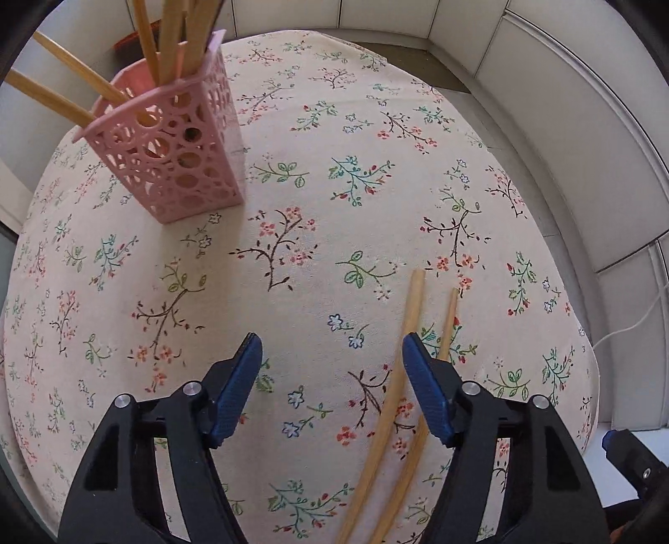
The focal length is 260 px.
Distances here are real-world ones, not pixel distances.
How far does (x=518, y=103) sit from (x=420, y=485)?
2.855 ft

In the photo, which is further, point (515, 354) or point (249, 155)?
point (249, 155)

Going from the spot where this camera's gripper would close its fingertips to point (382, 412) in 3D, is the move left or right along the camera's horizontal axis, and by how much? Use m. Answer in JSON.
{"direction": "right", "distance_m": 0.026}

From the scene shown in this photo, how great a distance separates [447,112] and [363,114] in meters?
0.097

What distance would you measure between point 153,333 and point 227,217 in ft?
0.296

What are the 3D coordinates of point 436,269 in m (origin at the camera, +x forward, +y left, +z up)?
(0.154, -0.064, 0.003)

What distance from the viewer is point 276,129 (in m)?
0.187

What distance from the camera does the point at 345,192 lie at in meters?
0.168

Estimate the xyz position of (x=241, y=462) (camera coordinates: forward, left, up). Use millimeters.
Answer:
(108, 52, -105)

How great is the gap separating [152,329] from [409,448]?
16.9 cm

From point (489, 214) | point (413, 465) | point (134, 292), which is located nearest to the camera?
point (413, 465)

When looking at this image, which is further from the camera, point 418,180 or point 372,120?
point 372,120

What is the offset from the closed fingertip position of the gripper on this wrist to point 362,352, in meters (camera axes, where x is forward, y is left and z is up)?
(0.004, -0.015, -0.008)

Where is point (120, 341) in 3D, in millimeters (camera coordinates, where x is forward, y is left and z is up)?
(123, 143, -45)

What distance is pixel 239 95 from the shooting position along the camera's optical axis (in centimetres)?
20.5

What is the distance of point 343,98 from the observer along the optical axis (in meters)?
0.208

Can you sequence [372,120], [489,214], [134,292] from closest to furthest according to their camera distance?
[134,292]
[489,214]
[372,120]

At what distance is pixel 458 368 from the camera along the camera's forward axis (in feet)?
0.438

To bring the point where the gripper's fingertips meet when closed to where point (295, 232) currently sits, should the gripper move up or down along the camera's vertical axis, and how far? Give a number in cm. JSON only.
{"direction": "up", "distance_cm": 6.0}

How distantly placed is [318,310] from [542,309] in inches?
6.64

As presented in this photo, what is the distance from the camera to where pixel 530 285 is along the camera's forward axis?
0.155 meters

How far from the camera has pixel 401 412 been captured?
0.408ft

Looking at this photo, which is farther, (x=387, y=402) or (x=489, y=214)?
(x=489, y=214)

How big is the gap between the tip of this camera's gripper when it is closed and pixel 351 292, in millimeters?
30

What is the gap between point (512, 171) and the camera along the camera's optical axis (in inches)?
22.09

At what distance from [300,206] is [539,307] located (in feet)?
0.628

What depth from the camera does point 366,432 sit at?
0.120 meters
